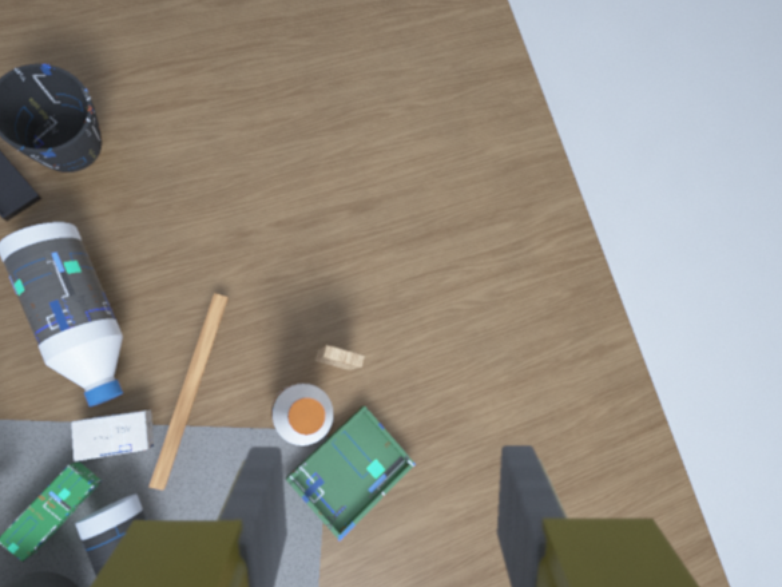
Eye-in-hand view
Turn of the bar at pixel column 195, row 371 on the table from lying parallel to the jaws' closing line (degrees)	74°
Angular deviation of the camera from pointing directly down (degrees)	16°
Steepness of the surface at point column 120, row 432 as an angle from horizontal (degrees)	0°
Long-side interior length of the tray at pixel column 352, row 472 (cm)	9.9cm
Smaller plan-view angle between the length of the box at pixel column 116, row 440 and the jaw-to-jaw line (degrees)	8°
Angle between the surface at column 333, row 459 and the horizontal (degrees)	0°
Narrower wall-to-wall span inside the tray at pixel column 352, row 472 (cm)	7.3cm
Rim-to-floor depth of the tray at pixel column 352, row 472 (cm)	1.2cm
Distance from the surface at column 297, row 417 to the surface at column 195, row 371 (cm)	16.6cm
